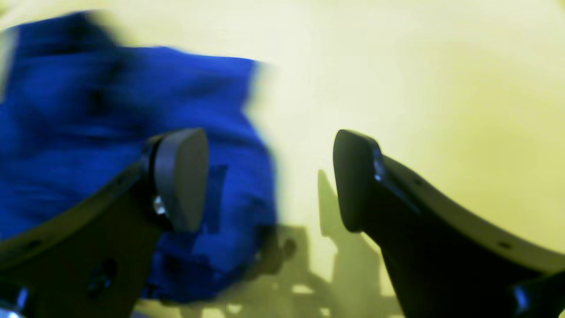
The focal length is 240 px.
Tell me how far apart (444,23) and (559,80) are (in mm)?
92

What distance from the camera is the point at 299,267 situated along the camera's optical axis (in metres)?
0.164

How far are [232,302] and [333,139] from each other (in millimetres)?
132

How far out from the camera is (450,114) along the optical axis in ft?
0.585

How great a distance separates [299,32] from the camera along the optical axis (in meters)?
0.195

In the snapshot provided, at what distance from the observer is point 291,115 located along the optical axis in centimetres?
18.5

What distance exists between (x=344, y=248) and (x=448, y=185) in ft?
0.285

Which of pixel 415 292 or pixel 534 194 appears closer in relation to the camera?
pixel 415 292

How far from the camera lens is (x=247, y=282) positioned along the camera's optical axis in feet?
0.526

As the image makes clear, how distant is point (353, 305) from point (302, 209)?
0.071 meters

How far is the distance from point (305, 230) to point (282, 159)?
0.174 feet

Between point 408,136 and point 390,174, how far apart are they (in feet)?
0.403

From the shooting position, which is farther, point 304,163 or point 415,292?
point 304,163

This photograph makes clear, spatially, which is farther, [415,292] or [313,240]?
[313,240]

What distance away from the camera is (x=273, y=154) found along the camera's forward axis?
0.180 meters

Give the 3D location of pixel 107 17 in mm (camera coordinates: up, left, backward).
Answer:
(124, 153, -208)

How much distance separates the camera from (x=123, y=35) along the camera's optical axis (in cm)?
20.5

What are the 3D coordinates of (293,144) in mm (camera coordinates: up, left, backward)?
(11, -8, -182)

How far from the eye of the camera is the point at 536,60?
0.178 m

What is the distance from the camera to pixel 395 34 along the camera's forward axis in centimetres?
18.8

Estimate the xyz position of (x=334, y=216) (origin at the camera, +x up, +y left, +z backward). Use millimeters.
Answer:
(-40, -37, -170)
